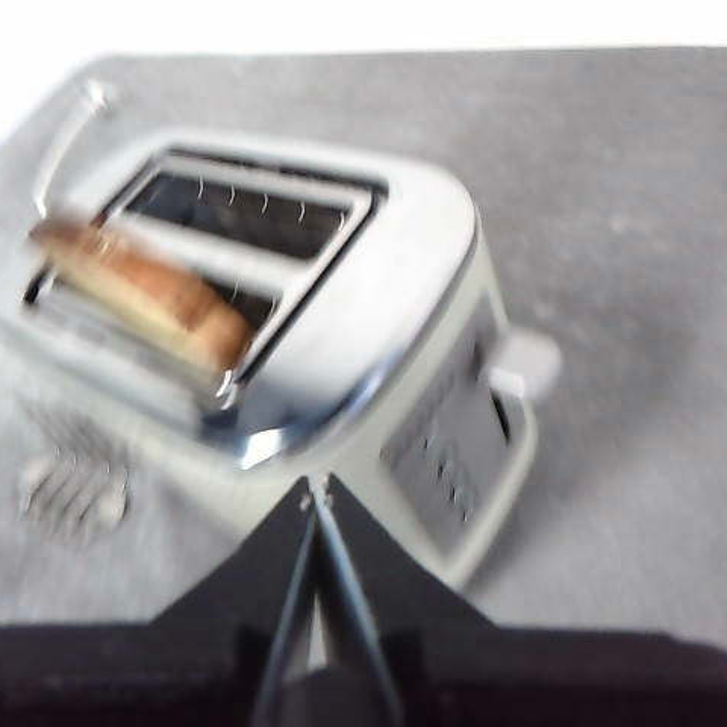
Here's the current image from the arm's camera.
Question: To get my fingers lined up with the toaster, which way and how far do I move sideways? Reply in plain English.
Answer: With respect to the gripper tips, the lateral displacement of the toaster is 0.9 inches to the right.

Question: need to line the fingers up with the bread, which way, left or right? Reply in plain English.
Answer: Horizontally, the bread is offset from the gripper to the left.

Question: Teleop check — nudging the hand 8 inches forward, would it still be short of the toaster?
Answer: no

